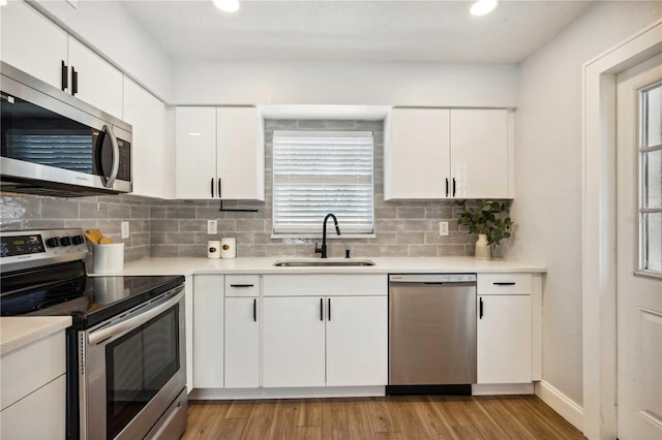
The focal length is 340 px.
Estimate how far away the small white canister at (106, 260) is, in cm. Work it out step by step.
Opposite edges: (92, 258), (124, 258)
Real span ~ 19.1 cm
Apparent span = 124 - 92 = 32 px
Depth = focal length * real span / apparent span = 340 * 19.1 / 32 = 202.9 cm
